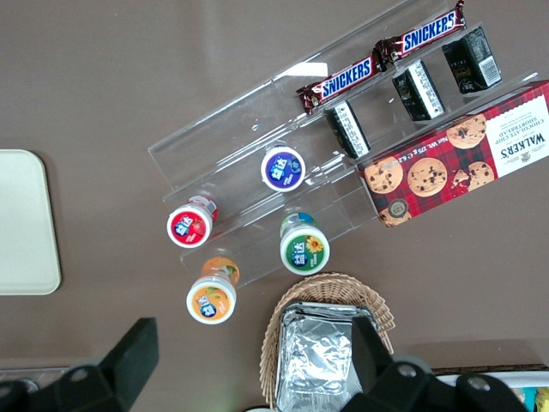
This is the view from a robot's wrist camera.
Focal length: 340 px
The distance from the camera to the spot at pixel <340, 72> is 42 cm.
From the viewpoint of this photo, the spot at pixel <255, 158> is 56 cm away.
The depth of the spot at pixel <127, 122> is 55 cm.
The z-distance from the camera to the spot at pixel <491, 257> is 61 cm.
